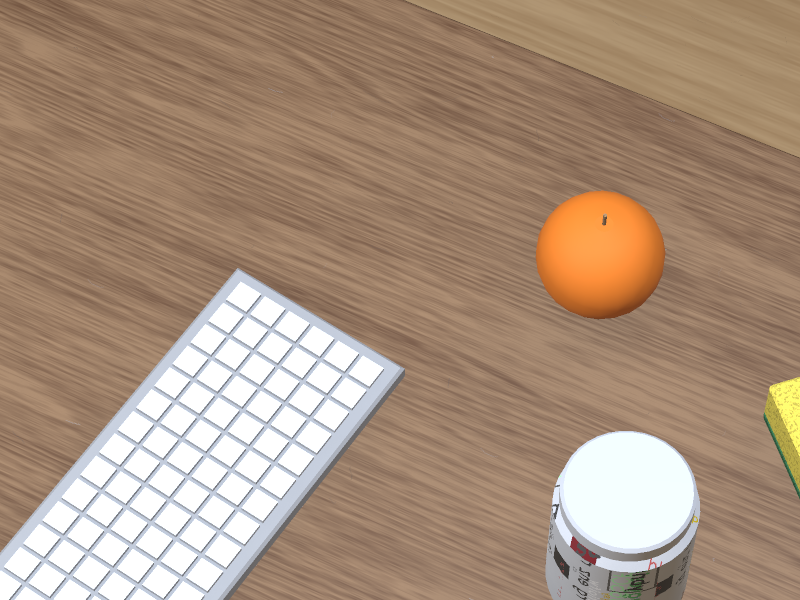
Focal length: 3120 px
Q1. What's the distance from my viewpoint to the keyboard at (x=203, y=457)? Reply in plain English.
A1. I'd say 1.93 m.

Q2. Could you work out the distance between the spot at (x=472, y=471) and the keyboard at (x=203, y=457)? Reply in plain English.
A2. roughly 0.17 m

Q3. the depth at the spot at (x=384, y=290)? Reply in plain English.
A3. 2.01 m or so.

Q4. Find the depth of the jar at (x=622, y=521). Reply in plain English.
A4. 1.80 m, roughly.

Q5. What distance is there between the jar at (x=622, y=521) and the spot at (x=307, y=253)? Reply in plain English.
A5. My estimate is 0.33 m.

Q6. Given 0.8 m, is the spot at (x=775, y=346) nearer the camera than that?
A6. nope

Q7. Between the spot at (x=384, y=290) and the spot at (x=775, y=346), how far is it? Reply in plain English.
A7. They're about 0.25 m apart.

